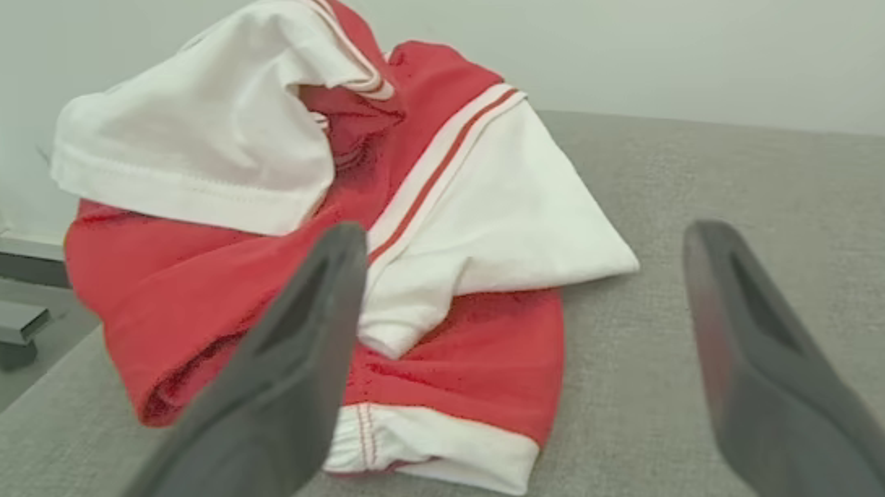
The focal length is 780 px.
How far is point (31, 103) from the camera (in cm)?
85.2
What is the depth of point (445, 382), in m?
0.262
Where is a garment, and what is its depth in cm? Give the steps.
Pixel: (288, 132)
Edges: (57, 133), (562, 347)
Apparent size = sqrt((562 - 57)^2 + (347 - 133)^2) = 548 px
Real size: about 21.4 cm
Depth = focal length * real size / apparent size = 780 * 21.4 / 548 = 30.5 cm
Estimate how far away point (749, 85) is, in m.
0.659
